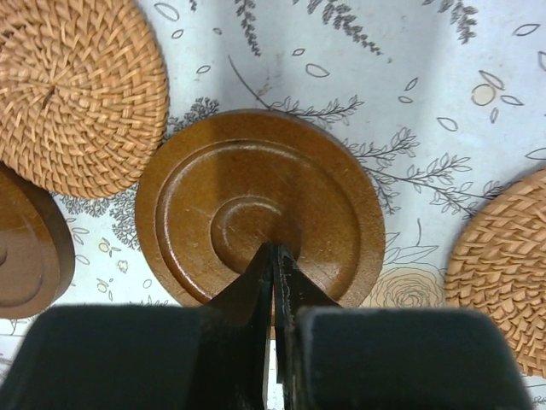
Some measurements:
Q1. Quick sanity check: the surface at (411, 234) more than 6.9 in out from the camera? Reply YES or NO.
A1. NO

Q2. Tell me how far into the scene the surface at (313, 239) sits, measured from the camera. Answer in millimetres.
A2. approximately 142 mm

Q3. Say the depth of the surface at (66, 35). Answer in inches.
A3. approximately 5.1 in

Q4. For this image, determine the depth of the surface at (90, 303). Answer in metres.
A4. approximately 0.194 m

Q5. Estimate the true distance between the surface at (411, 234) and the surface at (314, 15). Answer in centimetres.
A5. approximately 9.3 cm

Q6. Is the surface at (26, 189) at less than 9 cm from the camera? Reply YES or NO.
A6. NO

